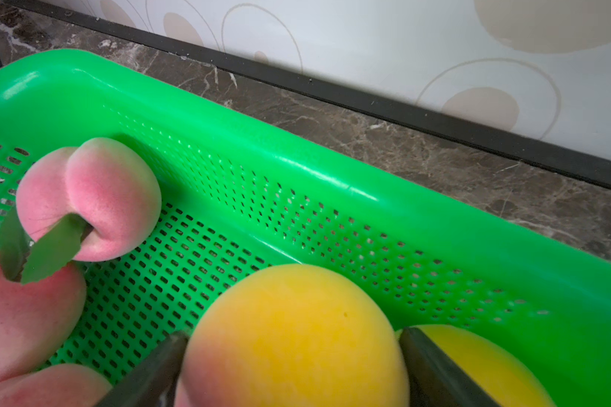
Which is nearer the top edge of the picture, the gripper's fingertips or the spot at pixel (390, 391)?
the gripper's fingertips
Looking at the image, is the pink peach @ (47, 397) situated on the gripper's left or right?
left
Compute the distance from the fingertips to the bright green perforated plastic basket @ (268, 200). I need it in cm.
6.8
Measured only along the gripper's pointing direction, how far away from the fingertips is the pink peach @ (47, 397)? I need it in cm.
0.5
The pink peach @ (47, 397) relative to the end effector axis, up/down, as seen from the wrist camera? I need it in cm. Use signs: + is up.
-4.8
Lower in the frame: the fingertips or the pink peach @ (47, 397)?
the pink peach @ (47, 397)
